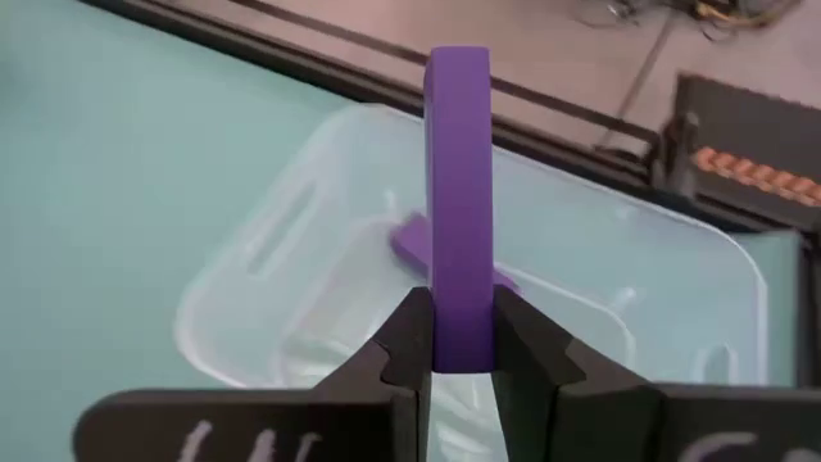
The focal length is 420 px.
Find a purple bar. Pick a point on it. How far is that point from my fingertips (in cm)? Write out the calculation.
Where the fingertips would meet: pixel (452, 302), depth ≈ 10.9 cm
Purple bar: pixel (457, 72), depth ≈ 10.3 cm
Ahead = object depth - fingertip depth = 10.3 - 10.9 = -0.6 cm
Right of the fingertips ≈ 0.1 cm
Down from the fingertips ≈ -5.8 cm
Total distance = √(ahead² + right² + down²) = √((-0.6)² + 0.1² + (-5.8)²) = 5.8 cm
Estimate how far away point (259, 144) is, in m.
0.288
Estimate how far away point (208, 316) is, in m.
0.225
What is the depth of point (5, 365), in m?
0.207
